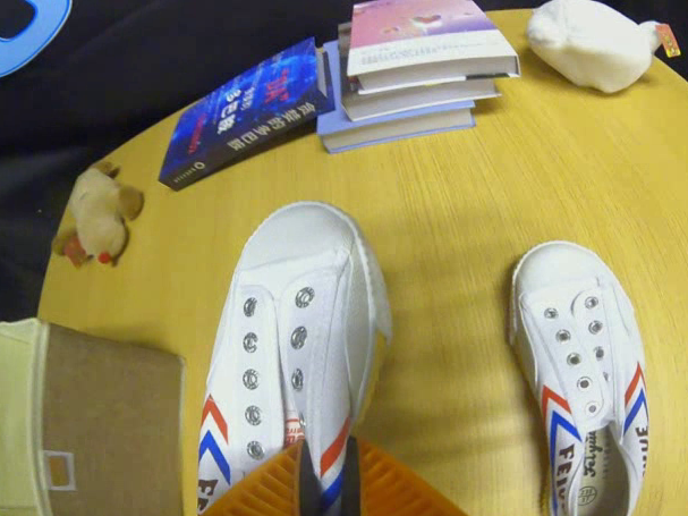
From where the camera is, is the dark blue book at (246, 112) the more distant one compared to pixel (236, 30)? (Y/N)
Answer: N
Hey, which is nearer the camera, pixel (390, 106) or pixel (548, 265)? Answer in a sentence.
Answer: It looks like pixel (548, 265) is nearer.
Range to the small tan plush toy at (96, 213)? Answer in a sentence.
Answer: The camera is 18.5 in from the small tan plush toy at (96, 213).
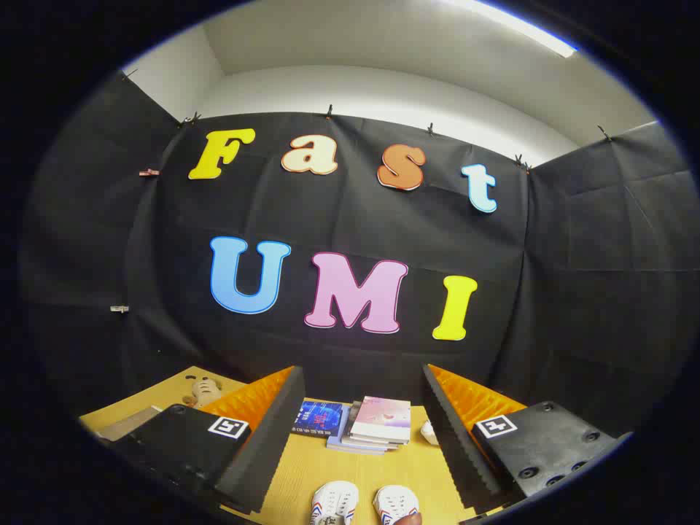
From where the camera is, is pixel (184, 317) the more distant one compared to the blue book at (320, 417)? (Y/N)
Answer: Y
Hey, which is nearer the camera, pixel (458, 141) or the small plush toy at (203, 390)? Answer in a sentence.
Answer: It looks like the small plush toy at (203, 390) is nearer.
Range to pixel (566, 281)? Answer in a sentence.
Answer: The camera is 25.0 in from pixel (566, 281).
